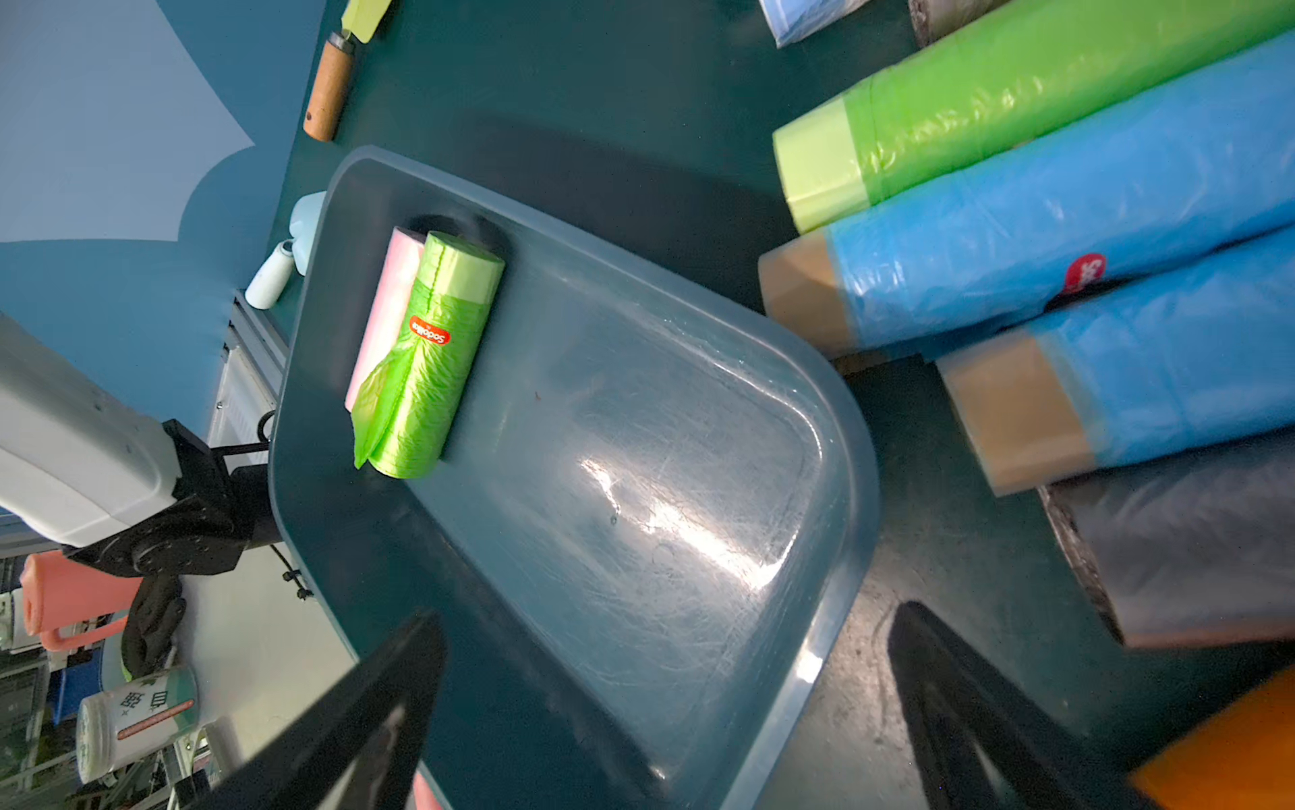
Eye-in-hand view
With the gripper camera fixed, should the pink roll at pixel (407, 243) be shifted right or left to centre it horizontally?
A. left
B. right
B
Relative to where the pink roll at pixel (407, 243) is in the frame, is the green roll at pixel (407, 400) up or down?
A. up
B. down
B
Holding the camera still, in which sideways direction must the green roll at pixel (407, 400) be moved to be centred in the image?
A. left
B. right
B
